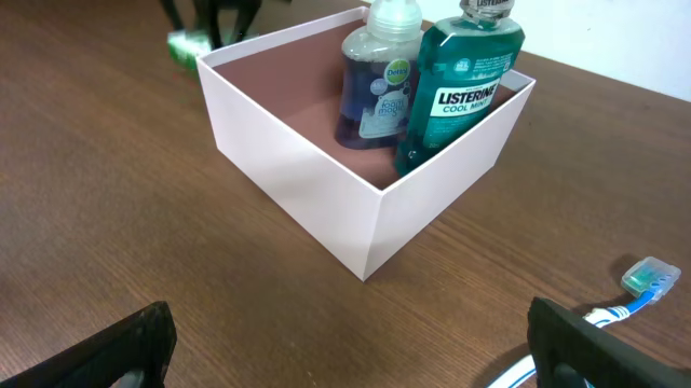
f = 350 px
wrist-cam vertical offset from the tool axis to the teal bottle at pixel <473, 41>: 0.067m up
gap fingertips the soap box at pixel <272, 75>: 0.284m
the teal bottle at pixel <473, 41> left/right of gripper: right
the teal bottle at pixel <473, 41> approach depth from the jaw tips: 0.179m
